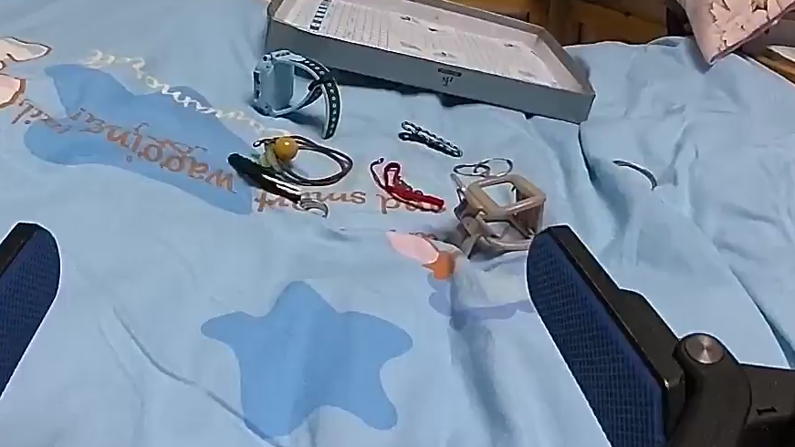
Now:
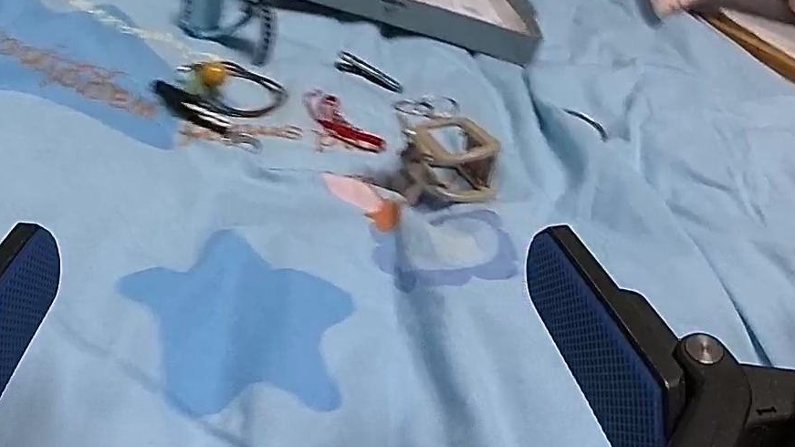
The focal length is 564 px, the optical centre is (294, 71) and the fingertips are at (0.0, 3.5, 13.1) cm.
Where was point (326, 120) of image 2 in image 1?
[389, 186]
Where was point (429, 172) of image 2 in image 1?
[483, 226]
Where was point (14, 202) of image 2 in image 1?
[108, 261]
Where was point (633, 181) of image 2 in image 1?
[679, 222]
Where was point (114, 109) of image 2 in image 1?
[195, 181]
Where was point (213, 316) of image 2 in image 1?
[286, 355]
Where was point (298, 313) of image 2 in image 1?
[362, 348]
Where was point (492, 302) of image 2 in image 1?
[533, 332]
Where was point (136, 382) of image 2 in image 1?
[217, 409]
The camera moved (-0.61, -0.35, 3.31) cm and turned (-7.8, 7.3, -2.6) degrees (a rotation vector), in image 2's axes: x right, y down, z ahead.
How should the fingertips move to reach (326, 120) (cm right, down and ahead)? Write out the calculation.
Same point in image 1: (389, 186)
Lens distortion: too large to triangulate
Depth by eye ~ 36.8 cm
Right of the camera = (x - centre x) * depth / focal length = (326 - 294) * 36.8 / 564 = 2.1 cm
Down from the camera = (y - centre y) * depth / focal length = (120 - 71) * 36.8 / 564 = 3.2 cm
From the fingertips = (right, down, depth) - fingertips = (2.1, 3.2, 36.8) - (0.0, 3.5, 13.1) = (2.1, -0.3, 23.7) cm
Between the fingers? no
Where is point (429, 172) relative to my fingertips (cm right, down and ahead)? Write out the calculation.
Same point in image 1: (483, 226)
Lens distortion: too large to triangulate
Depth by eye ~ 27.5 cm
Right of the camera ~ 6.8 cm
Down from the camera ~ 5.1 cm
From the fingertips = (right, down, depth) - fingertips = (6.8, 5.1, 27.5) - (0.0, 3.5, 13.1) = (6.8, 1.6, 14.4) cm
Between the fingers? no
